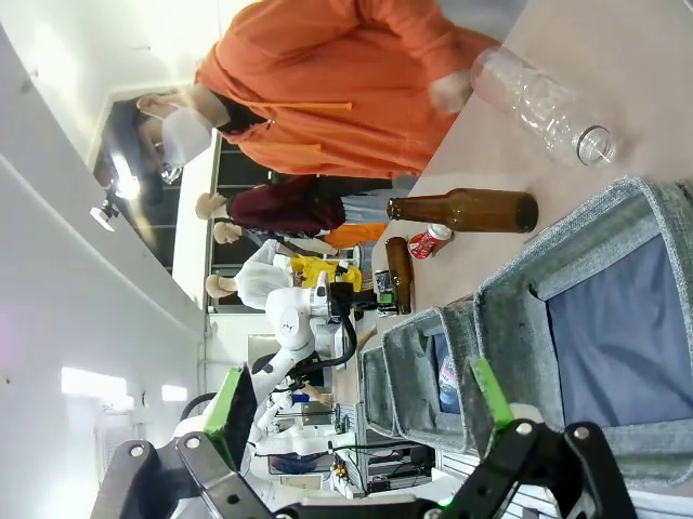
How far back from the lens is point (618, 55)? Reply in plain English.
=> Approximately 0.28 metres.
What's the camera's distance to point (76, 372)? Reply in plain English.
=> 2.14 metres from the camera.
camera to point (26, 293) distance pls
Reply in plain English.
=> It's roughly 1.77 metres from the lens.
